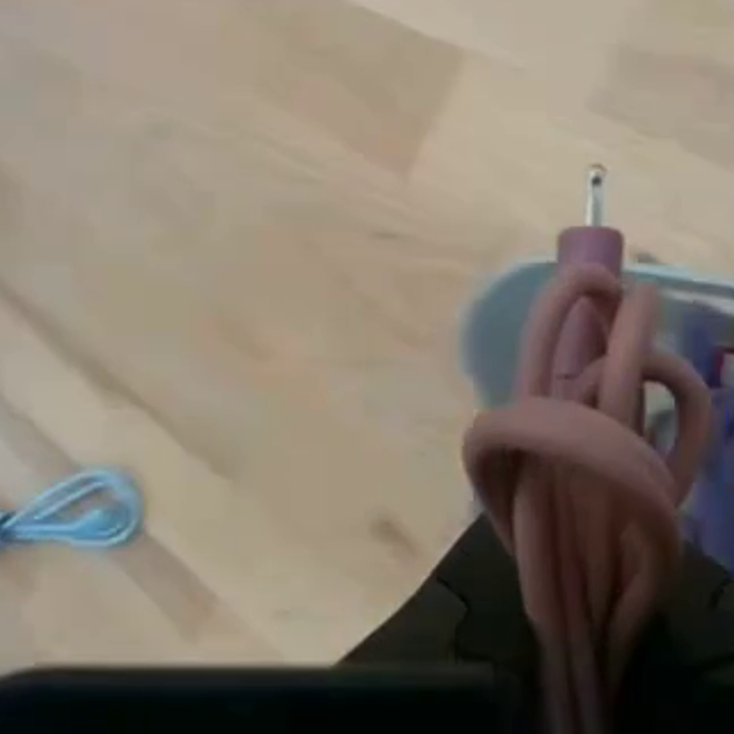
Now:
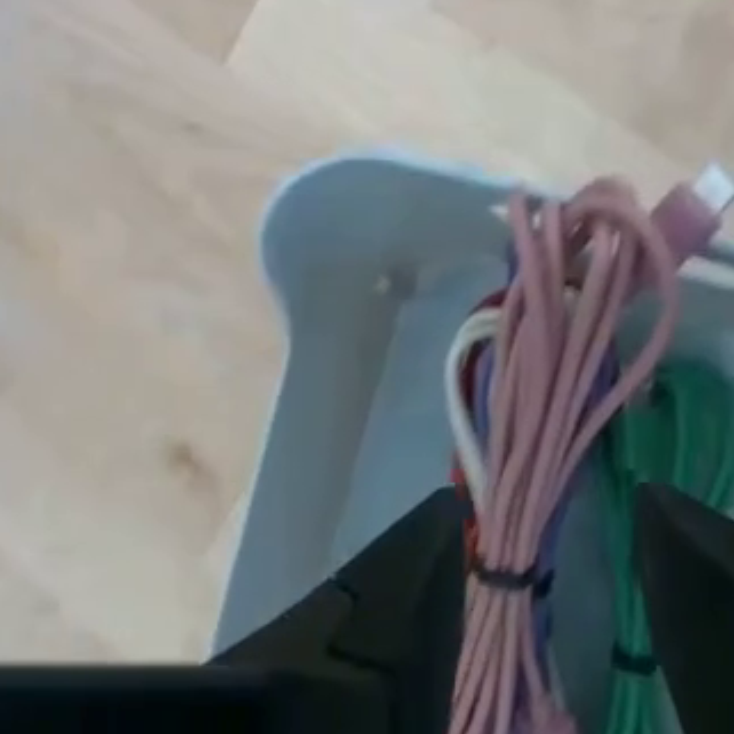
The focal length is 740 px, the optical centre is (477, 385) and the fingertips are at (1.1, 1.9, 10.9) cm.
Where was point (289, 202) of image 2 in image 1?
[488, 306]
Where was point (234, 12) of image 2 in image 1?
[414, 132]
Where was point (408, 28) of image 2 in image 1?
[573, 130]
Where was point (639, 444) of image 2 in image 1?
out of view
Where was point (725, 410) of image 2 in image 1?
out of view
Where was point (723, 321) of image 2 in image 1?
out of view
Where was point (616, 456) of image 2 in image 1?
out of view
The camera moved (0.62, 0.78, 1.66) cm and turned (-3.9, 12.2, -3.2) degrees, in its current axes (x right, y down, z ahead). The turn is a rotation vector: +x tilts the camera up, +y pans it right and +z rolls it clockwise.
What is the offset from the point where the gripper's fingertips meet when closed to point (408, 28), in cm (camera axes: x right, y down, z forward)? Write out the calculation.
Same point in image 1: (573, 130)
Lens distortion: small
Corrected for the turn = (573, 130) rotated by (3.9, -12.2, 3.2) degrees = (431, 76)
Disparity in y = 76 - 28 = 48 px
Pixels from centre = 76 - 385 = -309 px
Depth = (focal length * move down - pixels from centre * move ahead) / disparity = (740 * 0.78 - (-309) * 1.66) / 48 = (577.2 - (-512.94)) / 48 = 1090.14 / 48 = 22.7 cm
Right of the camera = (x - centre x) * depth / focal length = (408 - 477) * 22.7 / 740 = -2.1 cm
Down from the camera = (y - centre y) * depth / focal length = (28 - 385) * 22.7 / 740 = -11.0 cm
Offset = (right, down, depth) - fingertips = (-2.1, -11.0, 22.7) - (1.1, 1.9, 10.9) = (-3.2, -12.9, 11.8) cm
Between the fingers? no
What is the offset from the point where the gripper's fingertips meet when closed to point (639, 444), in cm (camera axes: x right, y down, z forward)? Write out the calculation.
Same point in image 1: out of view, so can't triangulate
Depth: about 19.1 cm
Right of the camera = (x - centre x) * depth / focal length = (639 - 477) * 19.1 / 740 = 4.2 cm
Down from the camera = (y - centre y) * depth / focal length = (444 - 385) * 19.1 / 740 = 1.5 cm
Offset = (right, down, depth) - fingertips = (4.2, 1.5, 19.1) - (1.1, 1.9, 10.9) = (3.1, -0.4, 8.2) cm
Between the fingers? no
